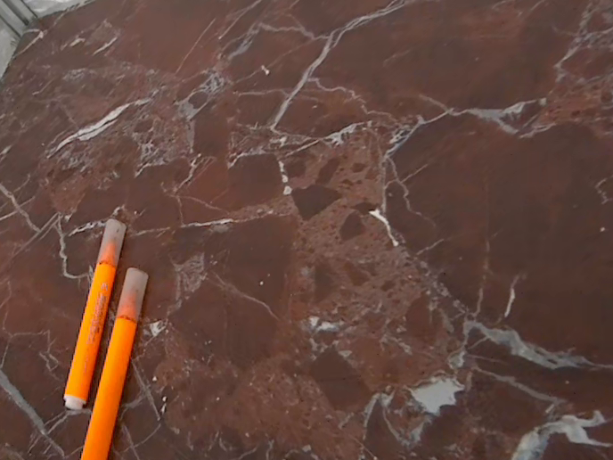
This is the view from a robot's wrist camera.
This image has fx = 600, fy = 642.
Q1. How far does the spot at pixel (126, 192) lie from the point of view of this shot?
A1. 468mm

Q2. Estimate the camera's range to the spot at pixel (271, 220).
A2. 396mm

Q3. Distance between the spot at pixel (126, 192) and the spot at pixel (452, 407) please
A3. 280mm

Q4. At what distance from the camera does the spot at pixel (438, 357) appear?
A4. 319mm

Q5. is the spot at pixel (347, 57) behind the spot at pixel (452, 407) depth-wise
A5. Yes

